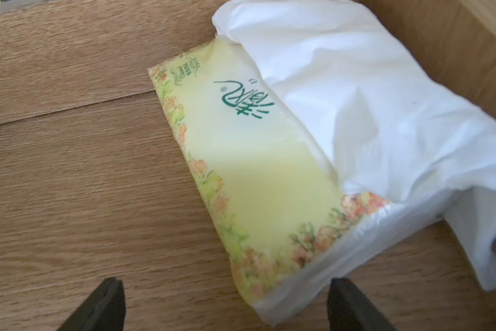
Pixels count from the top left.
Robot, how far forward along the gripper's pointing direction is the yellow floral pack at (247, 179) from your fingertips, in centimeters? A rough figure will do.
2 centimeters
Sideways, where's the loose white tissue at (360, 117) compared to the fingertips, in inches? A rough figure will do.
right: 2 inches
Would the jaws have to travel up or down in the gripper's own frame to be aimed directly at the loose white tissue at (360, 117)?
up
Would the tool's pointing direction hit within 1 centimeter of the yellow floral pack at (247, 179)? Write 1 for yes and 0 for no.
0
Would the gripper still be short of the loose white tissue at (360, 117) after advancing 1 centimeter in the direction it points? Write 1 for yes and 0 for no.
1
